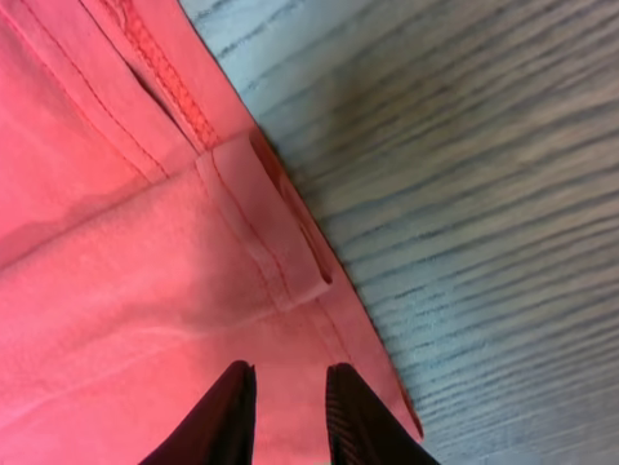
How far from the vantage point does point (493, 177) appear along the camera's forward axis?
0.132 meters

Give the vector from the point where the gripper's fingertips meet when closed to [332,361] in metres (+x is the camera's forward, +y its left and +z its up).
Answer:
(0.062, -0.013, -0.014)

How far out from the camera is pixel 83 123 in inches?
4.94

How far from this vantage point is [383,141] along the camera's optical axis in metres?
0.128

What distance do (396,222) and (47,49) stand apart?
4.66 inches

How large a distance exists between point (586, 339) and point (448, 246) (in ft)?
0.210

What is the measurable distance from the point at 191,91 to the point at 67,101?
3.9 cm

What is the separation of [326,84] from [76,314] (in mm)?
119

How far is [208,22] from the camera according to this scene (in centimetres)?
11.6

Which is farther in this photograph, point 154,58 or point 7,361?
point 7,361

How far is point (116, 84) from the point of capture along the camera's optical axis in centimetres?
12.1

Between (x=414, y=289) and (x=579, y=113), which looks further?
(x=414, y=289)

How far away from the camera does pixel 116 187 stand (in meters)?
0.133

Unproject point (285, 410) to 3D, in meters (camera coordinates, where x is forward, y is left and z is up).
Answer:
(0.166, 0.010, -0.071)

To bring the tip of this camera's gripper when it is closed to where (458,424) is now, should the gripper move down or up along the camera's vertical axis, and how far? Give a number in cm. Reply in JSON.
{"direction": "down", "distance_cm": 4.2}

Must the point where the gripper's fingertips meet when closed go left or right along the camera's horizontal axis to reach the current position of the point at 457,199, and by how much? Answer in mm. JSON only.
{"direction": "right", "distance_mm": 52}

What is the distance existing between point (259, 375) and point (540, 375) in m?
0.105

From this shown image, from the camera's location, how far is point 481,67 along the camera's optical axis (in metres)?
0.120

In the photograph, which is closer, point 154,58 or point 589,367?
point 154,58

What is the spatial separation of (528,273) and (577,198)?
0.092 feet

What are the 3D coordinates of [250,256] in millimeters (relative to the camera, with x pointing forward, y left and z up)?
(140, 20, -8)

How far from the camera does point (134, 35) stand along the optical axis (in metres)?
0.117

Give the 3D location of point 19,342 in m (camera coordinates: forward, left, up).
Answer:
(0.153, 0.111, -0.042)

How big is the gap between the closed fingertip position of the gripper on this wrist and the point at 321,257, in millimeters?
54

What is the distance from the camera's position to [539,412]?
0.543ft
